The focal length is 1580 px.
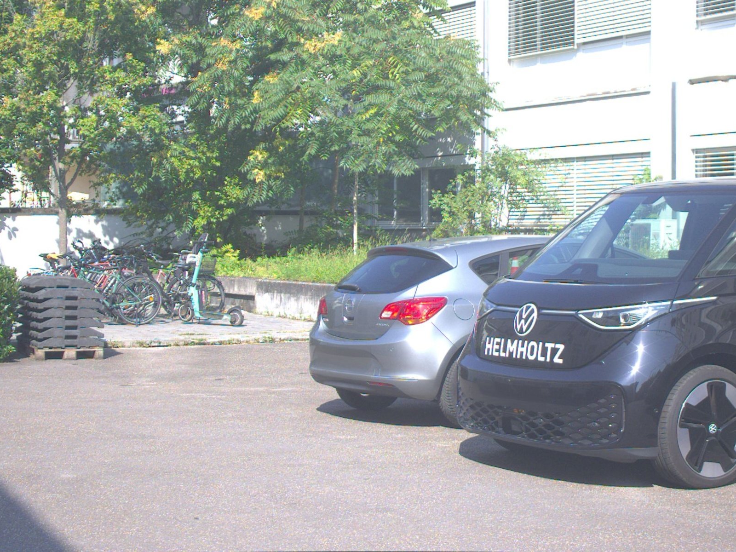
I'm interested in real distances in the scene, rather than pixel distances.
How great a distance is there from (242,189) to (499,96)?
16.7ft

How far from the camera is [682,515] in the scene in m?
8.83

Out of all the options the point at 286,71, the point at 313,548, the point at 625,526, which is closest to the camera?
the point at 313,548

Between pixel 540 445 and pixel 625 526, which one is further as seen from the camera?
pixel 540 445

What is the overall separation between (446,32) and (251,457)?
71.1 feet

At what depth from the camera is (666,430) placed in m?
9.05

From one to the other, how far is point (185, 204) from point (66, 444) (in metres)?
18.7

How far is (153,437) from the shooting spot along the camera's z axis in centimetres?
1160

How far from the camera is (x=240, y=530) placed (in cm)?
803

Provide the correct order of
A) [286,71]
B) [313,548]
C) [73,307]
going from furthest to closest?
[286,71], [73,307], [313,548]

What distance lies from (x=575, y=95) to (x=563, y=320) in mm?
18576

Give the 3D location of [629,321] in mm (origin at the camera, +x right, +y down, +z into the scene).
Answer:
(1580, 274, 9542)

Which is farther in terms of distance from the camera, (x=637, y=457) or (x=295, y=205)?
(x=295, y=205)

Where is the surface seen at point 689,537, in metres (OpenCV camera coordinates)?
(1.66, 1.34, 8.14)

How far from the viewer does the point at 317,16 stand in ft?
88.3

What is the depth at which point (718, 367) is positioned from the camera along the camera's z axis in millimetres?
9494

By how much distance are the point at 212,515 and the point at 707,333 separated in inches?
120

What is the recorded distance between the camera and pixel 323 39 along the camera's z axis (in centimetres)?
2683

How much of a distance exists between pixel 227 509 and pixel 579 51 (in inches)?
788

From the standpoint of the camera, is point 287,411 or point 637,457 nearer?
point 637,457

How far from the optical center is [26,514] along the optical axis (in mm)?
8306

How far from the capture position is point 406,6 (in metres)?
28.7

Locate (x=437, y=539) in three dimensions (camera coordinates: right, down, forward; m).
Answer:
(0.35, 1.31, 7.88)
